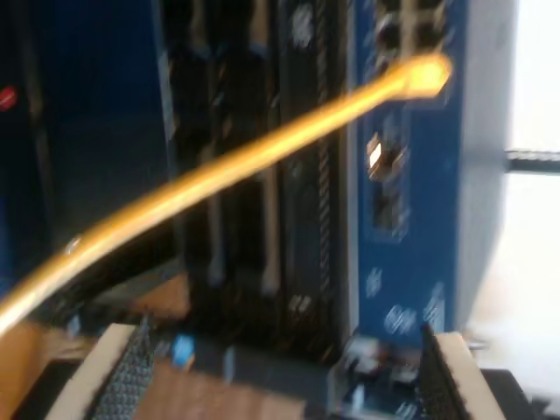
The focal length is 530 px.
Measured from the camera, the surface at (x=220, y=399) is 101.0cm away.
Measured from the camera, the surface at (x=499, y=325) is 82.2cm away.
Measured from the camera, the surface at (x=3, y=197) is 33.2cm away.
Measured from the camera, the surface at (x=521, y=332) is 80.9cm away.
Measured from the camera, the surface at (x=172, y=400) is 105.4cm away.
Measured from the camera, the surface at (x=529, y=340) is 80.8cm away.
